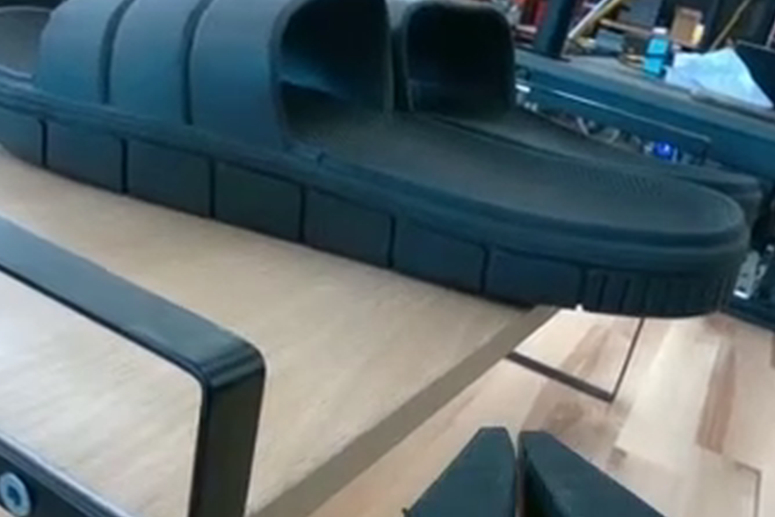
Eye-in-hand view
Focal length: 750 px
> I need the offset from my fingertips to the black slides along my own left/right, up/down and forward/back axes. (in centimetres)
Left 4.5 cm, up 3.6 cm, forward 18.5 cm
